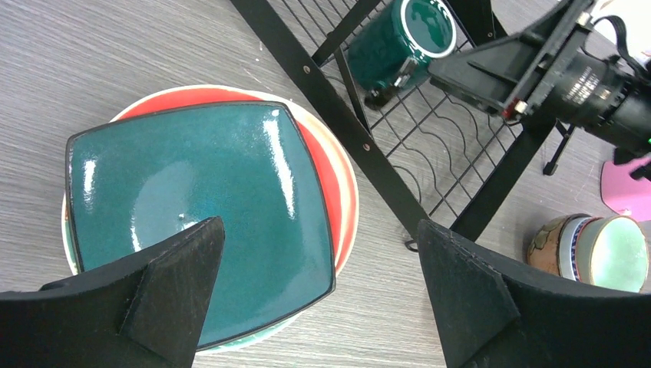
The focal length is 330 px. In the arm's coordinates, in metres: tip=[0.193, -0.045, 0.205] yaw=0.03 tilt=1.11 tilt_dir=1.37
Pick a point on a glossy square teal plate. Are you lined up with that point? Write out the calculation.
Glossy square teal plate: pixel (170, 168)
Going straight down, the gripper lands at: (253, 234)
Error right in the image: about -0.065 m
Error up in the image: about 0.051 m
Image right, in the arm's axes = (cos(yaw), sin(yaw)) = (cos(0.03), sin(0.03)) = (1.000, 0.030)
Image up, in the arm's axes = (-sin(yaw), cos(yaw)) = (-0.030, 1.000)
Move = error right * image right + error up * image up = -0.065 * (1.000, 0.030) + 0.051 * (-0.030, 1.000) = (-0.067, 0.049) m
New position = tip + move = (0.193, -0.045) + (-0.067, 0.049) = (0.126, 0.004) m
Length of the move = sqrt((-0.067)^2 + 0.049^2) = 0.083 m
Lined up (within 0.02 m)? 0.083 >= 0.02, so no
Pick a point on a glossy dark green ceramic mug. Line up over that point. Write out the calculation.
Glossy dark green ceramic mug: pixel (408, 37)
Going straight down, the gripper lands at: (253, 234)
Error right in the image: about 0.124 m
Error up in the image: about 0.181 m
Image right, in the arm's axes = (cos(yaw), sin(yaw)) = (cos(0.03), sin(0.03)) = (1.000, 0.030)
Image up, in the arm's axes = (-sin(yaw), cos(yaw)) = (-0.030, 1.000)
Move = error right * image right + error up * image up = 0.124 * (1.000, 0.030) + 0.181 * (-0.030, 1.000) = (0.119, 0.185) m
New position = tip + move = (0.193, -0.045) + (0.119, 0.185) = (0.312, 0.140) m
Length of the move = sqrt(0.119^2 + 0.185^2) = 0.220 m
Lined up before the move (within 0.02 m)? 0.220 >= 0.02, so no
